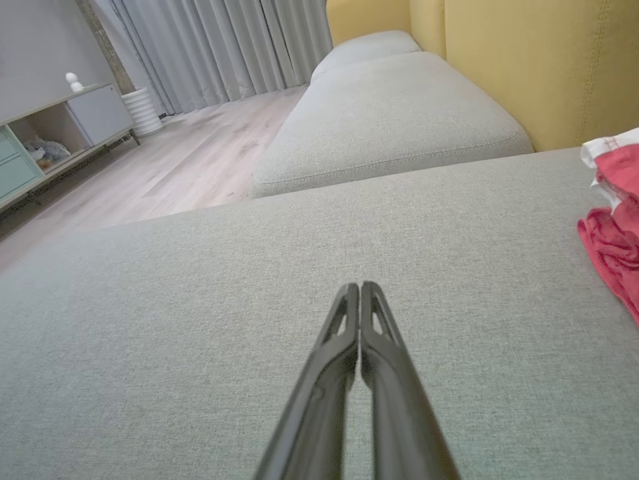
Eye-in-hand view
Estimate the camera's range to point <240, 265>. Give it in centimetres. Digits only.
33.9
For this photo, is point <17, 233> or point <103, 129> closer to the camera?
point <17, 233>
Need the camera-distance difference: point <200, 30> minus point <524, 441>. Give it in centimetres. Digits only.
327.2
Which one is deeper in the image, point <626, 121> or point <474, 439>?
point <626, 121>
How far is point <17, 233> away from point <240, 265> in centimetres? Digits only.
222.4
